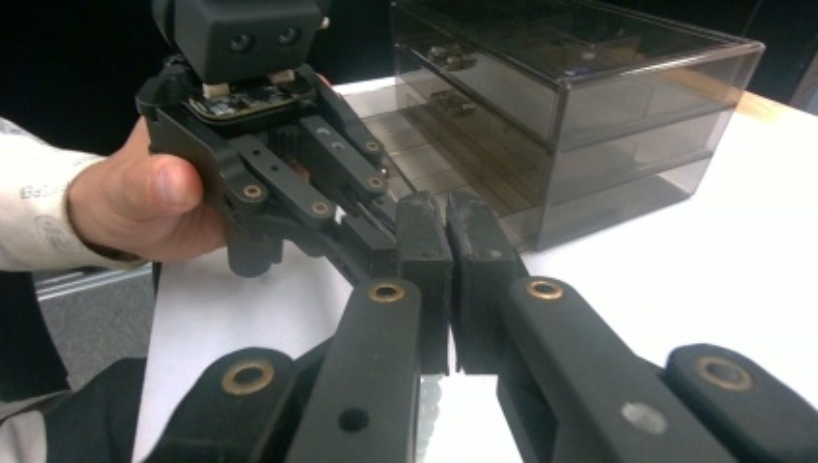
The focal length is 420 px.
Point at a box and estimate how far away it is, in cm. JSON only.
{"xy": [570, 97], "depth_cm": 19.4}
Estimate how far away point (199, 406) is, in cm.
5.2
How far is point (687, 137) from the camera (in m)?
0.246
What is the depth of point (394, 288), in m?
0.074
